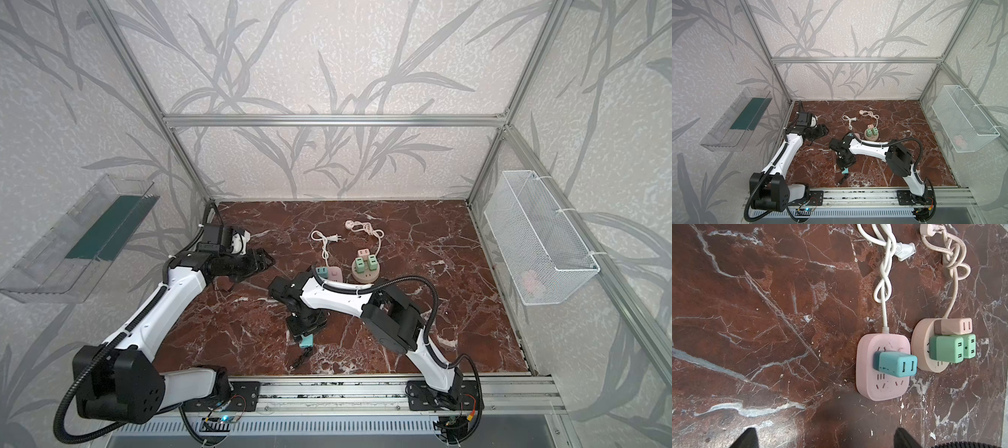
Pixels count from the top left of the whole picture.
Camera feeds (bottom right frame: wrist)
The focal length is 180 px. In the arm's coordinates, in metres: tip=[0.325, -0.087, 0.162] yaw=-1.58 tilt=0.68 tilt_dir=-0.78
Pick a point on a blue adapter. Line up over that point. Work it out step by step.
Blue adapter: at (896, 365)
Going straight down, the gripper lands at: (765, 379)
Error right in the picture ≈ 0.147 m
Error up in the picture ≈ 0.015 m
Picture right, in the arm's axes = (cos(yaw), sin(yaw)) = (cos(-1.58), sin(-1.58)) = (-0.009, -1.000)
Picture up, in the arm's axes = (-sin(yaw), cos(yaw)) = (1.000, -0.009)
Move = error right × picture right + error up × picture up = 0.147 × (-0.009, -1.000) + 0.015 × (1.000, -0.009) = (0.014, -0.147) m
New position = tip + move = (0.325, -0.087) + (0.014, -0.147) = (0.339, -0.234) m
Distance to move = √(0.014² + (-0.147)²) = 0.148 m
Lined up already (within 0.02 m)? 0.148 ≥ 0.02, so no
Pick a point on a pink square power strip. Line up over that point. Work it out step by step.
Pink square power strip: at (877, 390)
Going straight down, the gripper lands at: (765, 379)
Error right in the picture ≈ 0.159 m
Error up in the picture ≈ -0.029 m
Picture right, in the arm's axes = (cos(yaw), sin(yaw)) = (cos(-1.58), sin(-1.58)) = (-0.009, -1.000)
Picture up, in the arm's axes = (-sin(yaw), cos(yaw)) = (1.000, -0.009)
Move = error right × picture right + error up × picture up = 0.159 × (-0.009, -1.000) + (-0.029) × (1.000, -0.009) = (-0.030, -0.159) m
New position = tip + move = (0.325, -0.087) + (-0.030, -0.159) = (0.295, -0.246) m
Distance to move = √((-0.030)² + (-0.159)²) = 0.162 m
Lined up already (within 0.02 m)? 0.162 ≥ 0.02, so no
